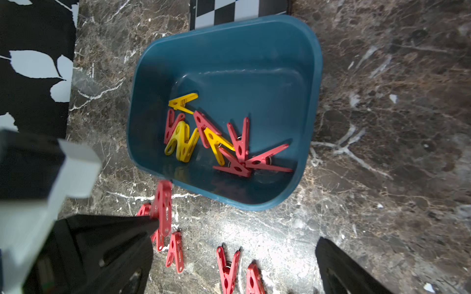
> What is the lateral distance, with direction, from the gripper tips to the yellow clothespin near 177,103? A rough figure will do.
left: 92mm
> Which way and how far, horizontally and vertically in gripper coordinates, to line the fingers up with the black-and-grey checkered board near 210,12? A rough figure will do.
left: 34mm and up: 145mm
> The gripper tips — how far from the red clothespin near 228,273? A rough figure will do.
163mm
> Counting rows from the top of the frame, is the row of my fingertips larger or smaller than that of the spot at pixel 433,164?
larger
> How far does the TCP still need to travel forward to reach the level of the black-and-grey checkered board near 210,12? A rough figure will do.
219mm
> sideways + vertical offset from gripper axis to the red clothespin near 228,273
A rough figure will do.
left: 7mm and down: 148mm
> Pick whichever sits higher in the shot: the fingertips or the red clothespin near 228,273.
the fingertips
